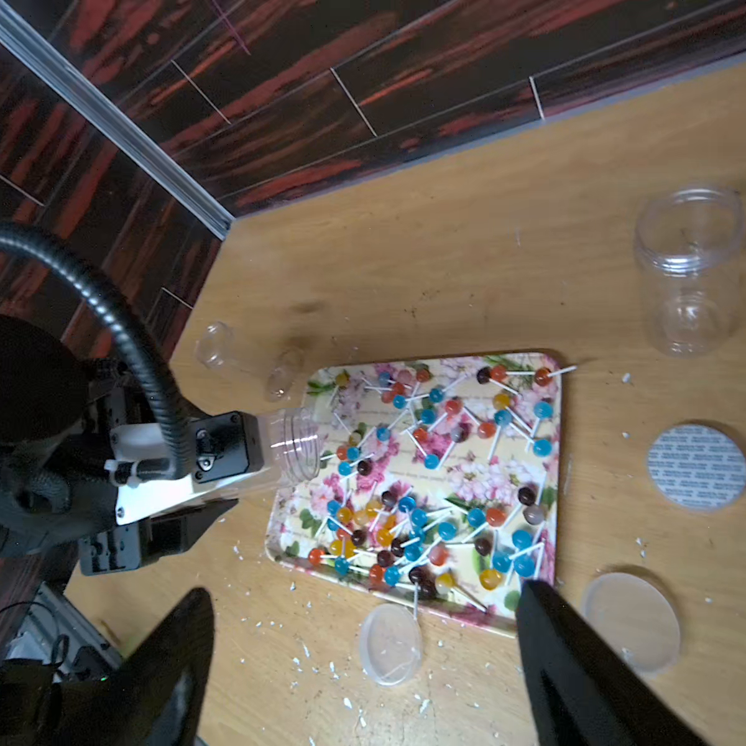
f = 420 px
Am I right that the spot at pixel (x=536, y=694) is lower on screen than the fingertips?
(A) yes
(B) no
A

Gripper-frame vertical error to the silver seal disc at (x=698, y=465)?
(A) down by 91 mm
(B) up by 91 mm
A

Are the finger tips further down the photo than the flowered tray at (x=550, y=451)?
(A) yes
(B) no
A

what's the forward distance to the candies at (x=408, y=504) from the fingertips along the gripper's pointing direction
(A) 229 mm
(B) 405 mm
A

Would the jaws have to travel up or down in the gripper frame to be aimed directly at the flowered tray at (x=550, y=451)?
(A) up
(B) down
B

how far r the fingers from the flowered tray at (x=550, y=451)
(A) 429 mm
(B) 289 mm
B

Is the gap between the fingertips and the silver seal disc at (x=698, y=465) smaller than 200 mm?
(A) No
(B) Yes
A

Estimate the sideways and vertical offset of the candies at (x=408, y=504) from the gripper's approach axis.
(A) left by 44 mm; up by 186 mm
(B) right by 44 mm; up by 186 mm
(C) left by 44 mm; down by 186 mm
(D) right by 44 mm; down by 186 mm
D

